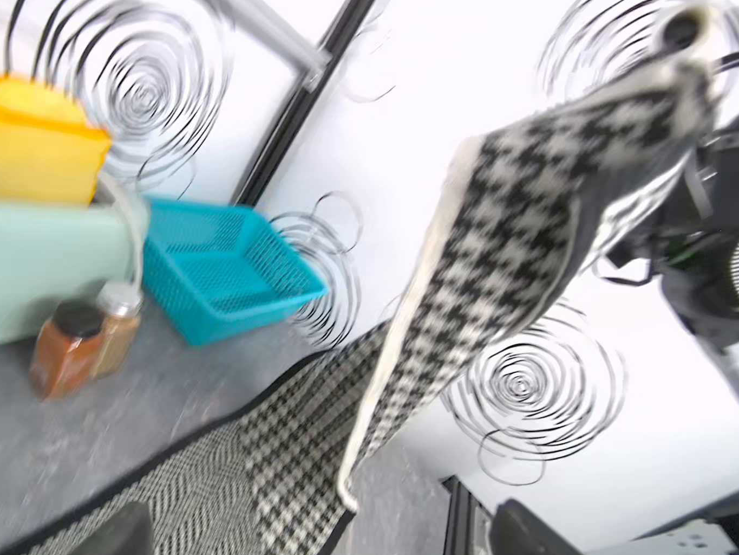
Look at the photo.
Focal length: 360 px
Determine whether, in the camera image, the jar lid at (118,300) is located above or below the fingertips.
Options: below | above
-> above
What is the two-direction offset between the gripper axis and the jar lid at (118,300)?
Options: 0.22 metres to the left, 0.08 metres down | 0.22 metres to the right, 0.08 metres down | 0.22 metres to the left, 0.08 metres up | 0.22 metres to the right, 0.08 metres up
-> 0.22 metres to the left, 0.08 metres down
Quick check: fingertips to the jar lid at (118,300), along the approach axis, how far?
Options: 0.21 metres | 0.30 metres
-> 0.30 metres
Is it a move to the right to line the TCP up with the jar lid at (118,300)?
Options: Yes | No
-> No
